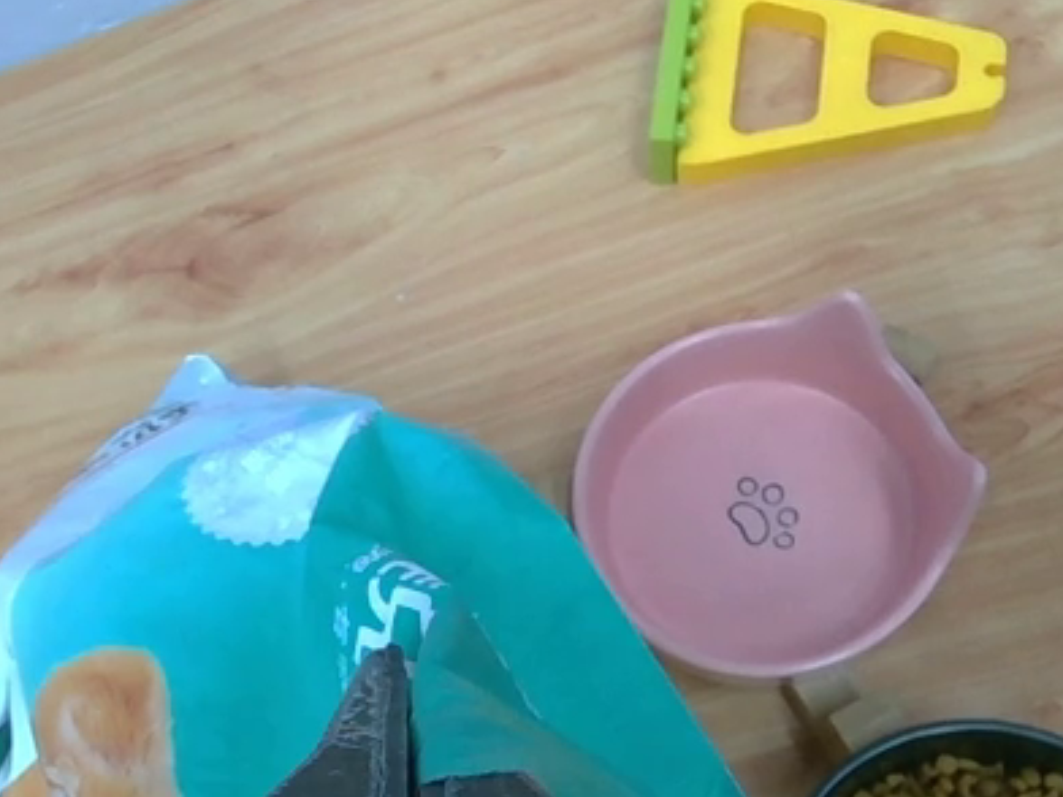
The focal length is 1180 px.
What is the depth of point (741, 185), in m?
0.49
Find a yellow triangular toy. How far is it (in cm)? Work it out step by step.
Pixel: (703, 150)
Edges: (661, 61), (990, 118)
Size in the image = sqrt((990 - 661)^2 + (118 - 61)^2) = 334 px
True size: about 13.2 cm
Depth = focal length * true size / size in the image = 1180 * 13.2 / 334 = 46.6 cm
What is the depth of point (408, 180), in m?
0.52
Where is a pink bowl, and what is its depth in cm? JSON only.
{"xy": [774, 481], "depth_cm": 42.4}
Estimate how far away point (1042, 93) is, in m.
0.47
